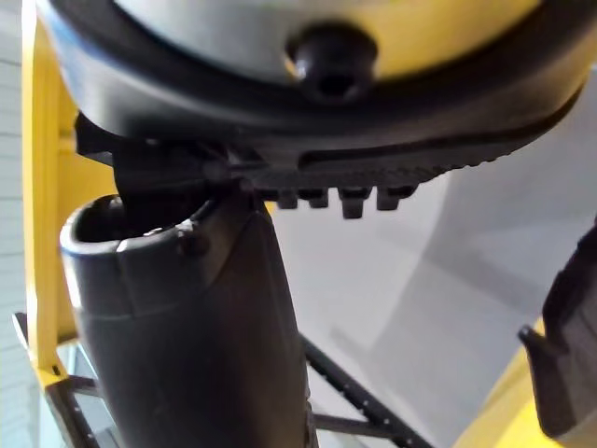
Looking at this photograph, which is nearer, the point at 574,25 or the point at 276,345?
the point at 574,25

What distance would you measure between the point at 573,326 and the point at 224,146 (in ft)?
0.860

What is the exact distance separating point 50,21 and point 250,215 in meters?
0.050

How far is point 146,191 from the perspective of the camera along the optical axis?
0.061 meters

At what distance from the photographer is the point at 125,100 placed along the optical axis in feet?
0.172

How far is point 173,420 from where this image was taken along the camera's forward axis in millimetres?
62

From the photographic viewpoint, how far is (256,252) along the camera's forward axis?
0.069 metres

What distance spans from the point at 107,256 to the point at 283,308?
0.144 ft

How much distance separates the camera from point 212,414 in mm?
64

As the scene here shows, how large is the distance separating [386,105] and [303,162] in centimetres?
2.1

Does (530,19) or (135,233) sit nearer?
(530,19)

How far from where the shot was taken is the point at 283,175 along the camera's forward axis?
0.069 metres

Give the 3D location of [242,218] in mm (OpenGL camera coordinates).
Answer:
(-15, 2, -68)

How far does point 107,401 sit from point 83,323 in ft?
0.068

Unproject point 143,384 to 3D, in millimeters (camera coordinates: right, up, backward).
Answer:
(-34, -34, -60)

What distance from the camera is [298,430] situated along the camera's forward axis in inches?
3.60

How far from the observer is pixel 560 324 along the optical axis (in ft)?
0.682

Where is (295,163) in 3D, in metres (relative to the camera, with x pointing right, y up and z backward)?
(-0.002, 0.014, -0.064)

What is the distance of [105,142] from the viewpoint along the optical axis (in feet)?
0.205
